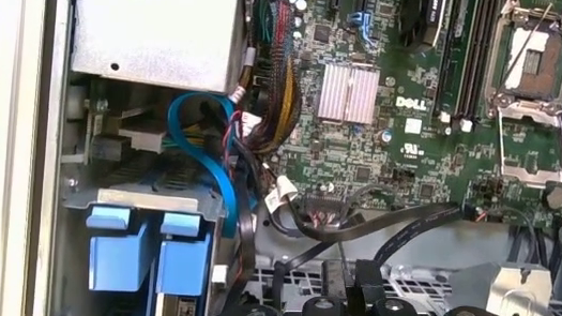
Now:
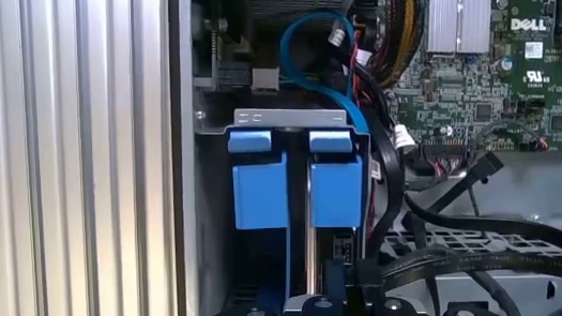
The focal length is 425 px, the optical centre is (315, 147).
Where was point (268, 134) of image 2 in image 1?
[126, 212]
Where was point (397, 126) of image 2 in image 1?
[282, 180]
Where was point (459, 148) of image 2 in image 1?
[337, 204]
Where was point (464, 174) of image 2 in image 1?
[338, 226]
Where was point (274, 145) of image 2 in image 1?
[132, 221]
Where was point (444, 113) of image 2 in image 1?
[328, 171]
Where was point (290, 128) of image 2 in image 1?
[148, 208]
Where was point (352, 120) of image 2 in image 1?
[220, 191]
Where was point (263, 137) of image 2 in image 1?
[120, 218]
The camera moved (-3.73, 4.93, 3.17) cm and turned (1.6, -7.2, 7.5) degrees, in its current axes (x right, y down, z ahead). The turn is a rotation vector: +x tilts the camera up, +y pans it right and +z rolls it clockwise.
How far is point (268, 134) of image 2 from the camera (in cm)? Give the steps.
Match in image 1: (126, 212)
Lens distortion: small
With the camera's turn undone = (126, 212) rotated by (-1.6, 7.2, -7.5) degrees = (196, 241)
Shift in y = 241 - 134 = 107 px
Pixels from centre = 241 - 147 = 94 px
Depth = (focal length · move down - pixels from centre · move ahead) / shift = (425 · 4.93 - 94 · 3.17) / 107 = (2095.25 - 297.98) / 107 = 1797.27 / 107 = 16.8 cm
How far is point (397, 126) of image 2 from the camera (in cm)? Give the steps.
Match in image 1: (282, 180)
Lens distortion: small
With the camera's turn undone = (282, 180) rotated by (-1.6, 7.2, -7.5) degrees = (341, 192)
Shift in y = 192 - 126 = 66 px
Pixels from centre = 192 - 147 = 45 px
Depth = (focal length · move down - pixels from centre · move ahead) / shift = (425 · 4.93 - 45 · 3.17) / 66 = (2095.25 - 142.65) / 66 = 1952.6 / 66 = 29.6 cm
